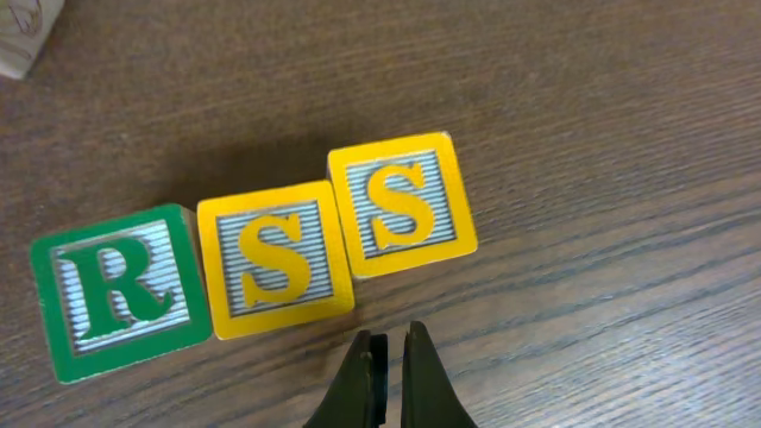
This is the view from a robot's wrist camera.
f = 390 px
<question>Edge to edge, how wide is the yellow-edged block at (278, 277)?
A. 0.062 m
B. 0.014 m
C. 0.029 m</question>
<answer>C.</answer>
<question>How much distance separates the camera from the plain wooden cube at (25, 21)?
A. 0.229 m
B. 0.499 m
C. 0.105 m
D. 0.048 m</question>
<answer>C.</answer>
<question>How much is the distance from the plain wooden cube at (25, 21) to the yellow-edged block at (278, 277)?
A. 0.070 m
B. 0.102 m</question>
<answer>B.</answer>
